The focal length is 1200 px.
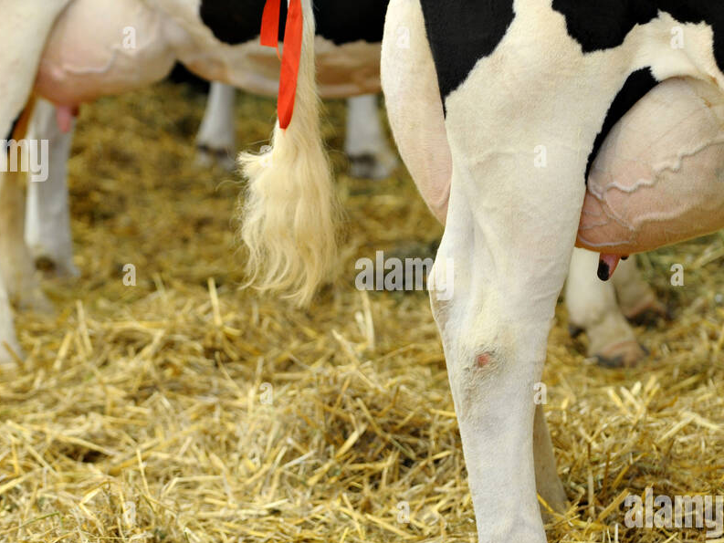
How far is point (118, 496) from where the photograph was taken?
281 cm

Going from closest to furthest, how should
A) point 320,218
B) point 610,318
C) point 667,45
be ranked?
1. point 667,45
2. point 320,218
3. point 610,318

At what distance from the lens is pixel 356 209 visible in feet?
17.6

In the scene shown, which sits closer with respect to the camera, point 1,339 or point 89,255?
point 1,339

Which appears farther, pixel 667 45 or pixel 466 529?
pixel 466 529

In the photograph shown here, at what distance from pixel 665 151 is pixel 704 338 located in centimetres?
179

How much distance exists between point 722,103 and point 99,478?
1.83m

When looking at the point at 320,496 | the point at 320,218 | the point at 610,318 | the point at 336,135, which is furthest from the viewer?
the point at 336,135

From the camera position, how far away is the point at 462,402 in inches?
88.9

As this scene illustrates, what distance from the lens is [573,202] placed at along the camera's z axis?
6.89ft

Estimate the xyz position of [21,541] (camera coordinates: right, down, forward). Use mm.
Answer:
(-778, 618, 2739)

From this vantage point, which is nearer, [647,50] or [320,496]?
[647,50]

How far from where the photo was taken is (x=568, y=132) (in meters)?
2.06

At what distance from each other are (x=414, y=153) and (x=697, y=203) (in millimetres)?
564

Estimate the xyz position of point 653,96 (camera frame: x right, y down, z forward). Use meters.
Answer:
(0.50, -0.30, 2.05)

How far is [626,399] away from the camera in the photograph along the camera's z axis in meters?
3.22

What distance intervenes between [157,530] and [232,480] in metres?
0.36

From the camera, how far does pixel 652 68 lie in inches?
79.7

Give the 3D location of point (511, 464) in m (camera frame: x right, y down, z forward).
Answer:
(0.28, 0.36, 2.24)

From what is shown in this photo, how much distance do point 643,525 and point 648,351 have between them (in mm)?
1216

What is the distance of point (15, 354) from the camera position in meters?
3.82

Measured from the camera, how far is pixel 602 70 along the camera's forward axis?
6.66 feet

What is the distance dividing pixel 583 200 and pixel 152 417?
5.61 ft
